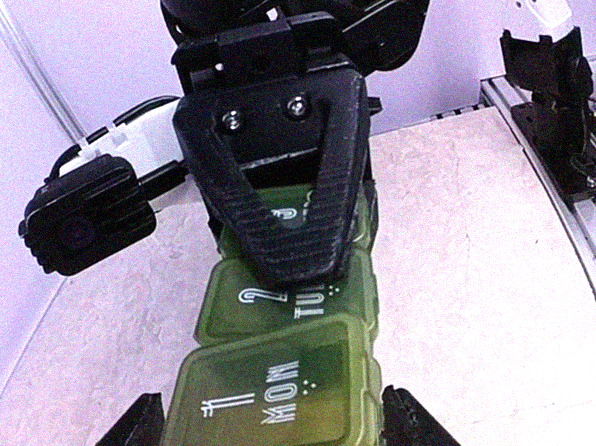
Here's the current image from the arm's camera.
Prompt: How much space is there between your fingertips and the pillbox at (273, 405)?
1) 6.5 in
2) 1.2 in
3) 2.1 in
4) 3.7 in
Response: 2

